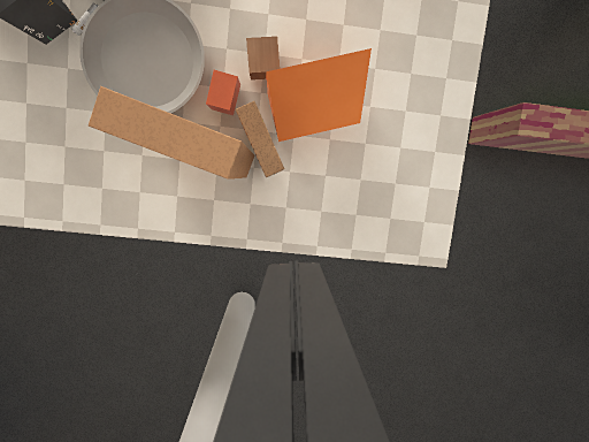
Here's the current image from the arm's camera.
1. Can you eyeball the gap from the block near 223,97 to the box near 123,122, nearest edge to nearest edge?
3.6 cm.
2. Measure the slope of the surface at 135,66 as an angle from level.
0°.
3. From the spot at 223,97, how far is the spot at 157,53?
11.4 cm.
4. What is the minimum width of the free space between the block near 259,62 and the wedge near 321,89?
1.7 cm.
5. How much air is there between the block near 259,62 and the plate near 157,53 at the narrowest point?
5.5 cm.
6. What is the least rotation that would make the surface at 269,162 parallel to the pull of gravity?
90°.
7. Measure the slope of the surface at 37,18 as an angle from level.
90°.
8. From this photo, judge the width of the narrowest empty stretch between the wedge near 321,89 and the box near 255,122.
1.2 cm.
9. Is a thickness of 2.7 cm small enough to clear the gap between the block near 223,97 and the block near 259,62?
Nope.
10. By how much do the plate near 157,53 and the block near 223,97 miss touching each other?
1.6 cm.
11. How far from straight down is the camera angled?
8°.
